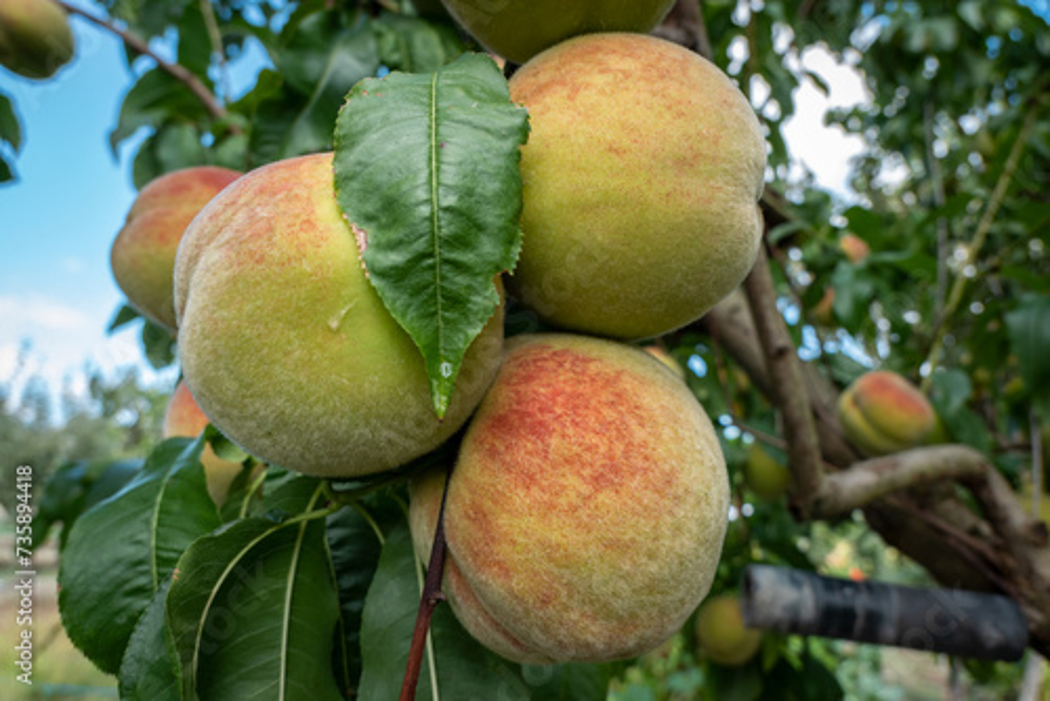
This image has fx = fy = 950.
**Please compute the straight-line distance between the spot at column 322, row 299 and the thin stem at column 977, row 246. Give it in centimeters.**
54.2 centimetres

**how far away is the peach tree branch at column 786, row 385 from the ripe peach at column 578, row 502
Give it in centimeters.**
22.2 centimetres

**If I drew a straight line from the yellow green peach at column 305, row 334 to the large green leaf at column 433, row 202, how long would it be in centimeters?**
4.0 centimetres

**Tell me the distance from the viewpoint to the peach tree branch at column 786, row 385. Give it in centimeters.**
41.1 centimetres

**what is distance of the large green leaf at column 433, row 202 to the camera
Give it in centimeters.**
20.4 centimetres

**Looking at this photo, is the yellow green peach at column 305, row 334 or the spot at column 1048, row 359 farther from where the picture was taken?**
the spot at column 1048, row 359

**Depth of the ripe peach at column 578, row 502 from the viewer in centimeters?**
21.5 centimetres

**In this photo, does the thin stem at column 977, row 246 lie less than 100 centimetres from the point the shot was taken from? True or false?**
true

